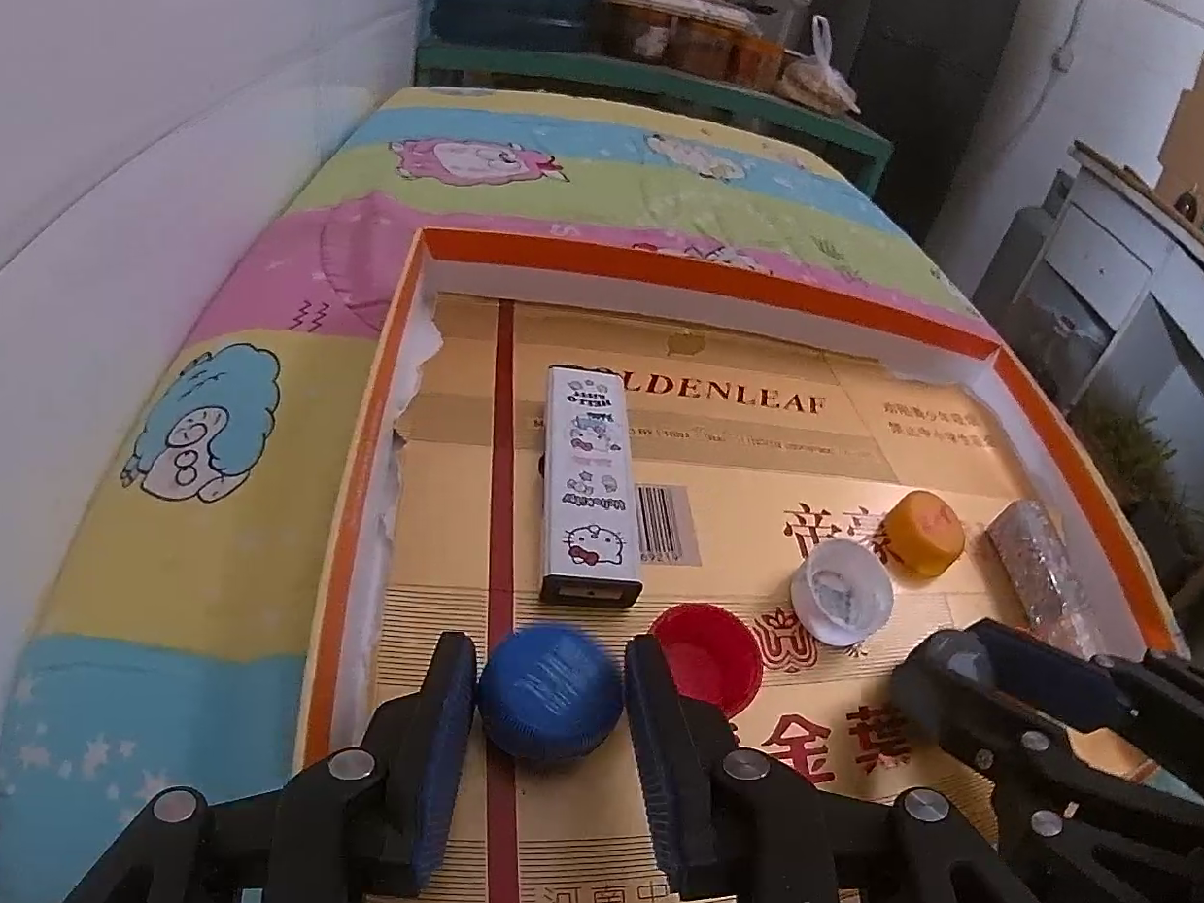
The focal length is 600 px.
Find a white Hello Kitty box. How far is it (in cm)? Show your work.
Location: (588, 486)
Endpoints: (543, 486), (634, 486)
Size in the image = 634 - 543 = 91 px
True size ≈ 2.5 cm
Distance from the camera = focal length × true size / size in the image = 600 × 2.5 / 91 = 16.5 cm
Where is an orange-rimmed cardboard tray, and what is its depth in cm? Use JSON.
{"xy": [702, 280], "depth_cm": 23.5}
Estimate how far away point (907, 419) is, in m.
0.240
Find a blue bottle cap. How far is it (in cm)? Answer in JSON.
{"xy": [552, 690], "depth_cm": 11.4}
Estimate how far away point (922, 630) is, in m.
0.164
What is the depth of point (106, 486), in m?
0.155
